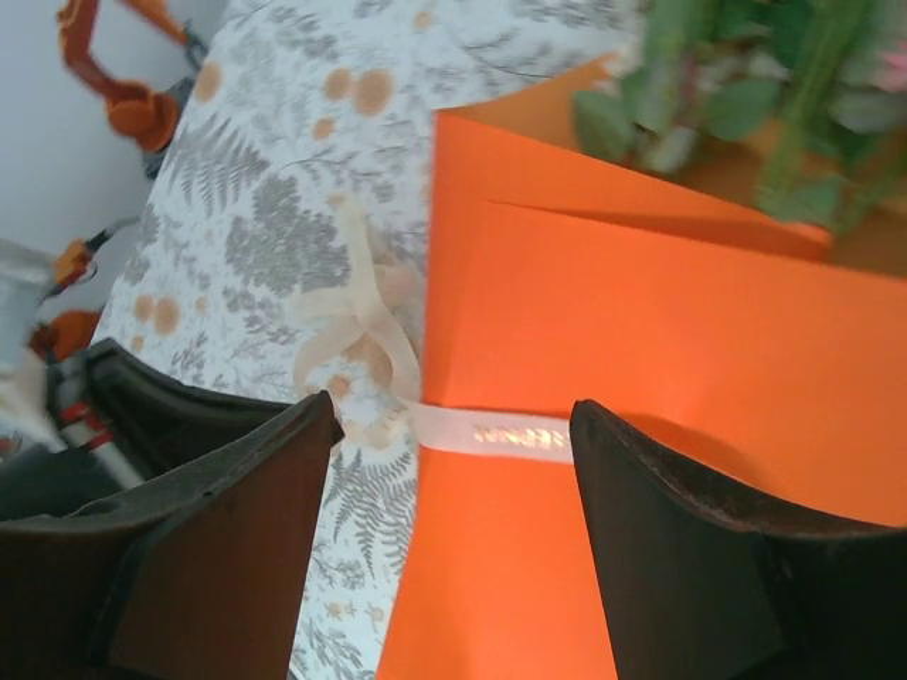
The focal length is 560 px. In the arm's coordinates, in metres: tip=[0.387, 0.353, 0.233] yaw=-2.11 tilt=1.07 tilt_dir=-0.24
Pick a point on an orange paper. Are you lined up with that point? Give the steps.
Orange paper: pixel (590, 279)
Where the gripper would land if lowered vertically: (625, 408)
Gap right in the image ≈ -0.003 m
Gap up in the image ≈ 0.067 m
Image right, in the arm's axes = (cos(yaw), sin(yaw)) = (cos(-2.11), sin(-2.11)) = (-0.513, -0.858)
Image up, in the arm's axes = (-sin(yaw), cos(yaw)) = (0.858, -0.513)
Move = gap right × image right + gap up × image up = -0.003 × (-0.513, -0.858) + 0.067 × (0.858, -0.513) = (0.059, -0.032) m
New position = tip + move = (0.387, 0.353) + (0.059, -0.032) = (0.446, 0.321) m
Distance to move = √(0.059² + (-0.032)²) = 0.067 m
Lined up (within 0.02 m)? 0.067 ≥ 0.02, so no
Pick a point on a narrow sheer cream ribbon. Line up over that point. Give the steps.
Narrow sheer cream ribbon: pixel (360, 305)
Where the gripper would land if lowered vertically: (625, 408)
Gap right in the image ≈ -0.203 m
Gap up in the image ≈ 0.080 m
Image right, in the arm's axes = (cos(yaw), sin(yaw)) = (cos(-2.11), sin(-2.11)) = (-0.513, -0.858)
Image up, in the arm's axes = (-sin(yaw), cos(yaw)) = (0.858, -0.513)
Move = gap right × image right + gap up × image up = -0.203 × (-0.513, -0.858) + 0.080 × (0.858, -0.513) = (0.173, 0.133) m
New position = tip + move = (0.387, 0.353) + (0.173, 0.133) = (0.560, 0.486) m
Distance to move = √(0.173² + 0.133²) = 0.218 m
Lined up already (within 0.02 m)? 0.218 ≥ 0.02, so no
